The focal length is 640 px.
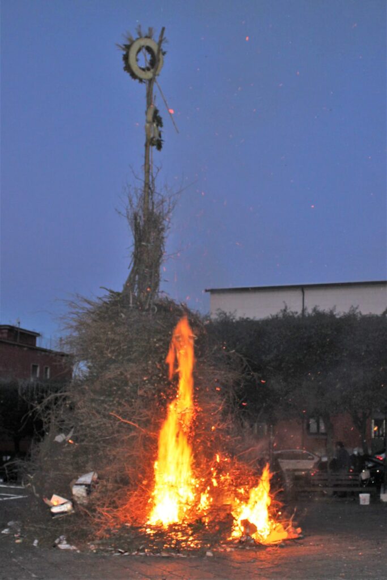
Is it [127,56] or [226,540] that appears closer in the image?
[226,540]

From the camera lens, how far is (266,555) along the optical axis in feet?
23.7

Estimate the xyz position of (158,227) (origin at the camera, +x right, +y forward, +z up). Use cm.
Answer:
(-52, 966, 95)

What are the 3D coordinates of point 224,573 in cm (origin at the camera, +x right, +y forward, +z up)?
(31, 635, -282)

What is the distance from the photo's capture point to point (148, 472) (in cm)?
820

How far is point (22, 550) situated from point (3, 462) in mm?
15199

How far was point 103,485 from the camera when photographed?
26.6 ft

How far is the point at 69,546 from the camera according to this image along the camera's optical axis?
24.6 feet

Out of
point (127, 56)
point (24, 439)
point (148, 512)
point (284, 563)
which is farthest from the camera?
point (24, 439)

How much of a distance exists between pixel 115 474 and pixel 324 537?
3.00 metres

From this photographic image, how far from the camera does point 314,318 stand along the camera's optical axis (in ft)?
55.1

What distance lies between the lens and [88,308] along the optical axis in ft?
30.6

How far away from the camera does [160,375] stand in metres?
8.48

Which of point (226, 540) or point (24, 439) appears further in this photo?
point (24, 439)

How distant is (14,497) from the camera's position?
14234 millimetres

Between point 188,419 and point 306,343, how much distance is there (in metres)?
8.46

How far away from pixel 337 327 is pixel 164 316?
28.2ft

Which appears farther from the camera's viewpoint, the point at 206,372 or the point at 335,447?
the point at 335,447

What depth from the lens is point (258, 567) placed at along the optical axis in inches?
260

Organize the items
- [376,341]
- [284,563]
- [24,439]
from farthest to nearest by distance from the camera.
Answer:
[24,439] → [376,341] → [284,563]

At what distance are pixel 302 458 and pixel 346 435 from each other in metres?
10.8

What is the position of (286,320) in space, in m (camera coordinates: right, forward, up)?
(2.46, 16.89, -0.80)

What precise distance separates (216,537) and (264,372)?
8894 mm
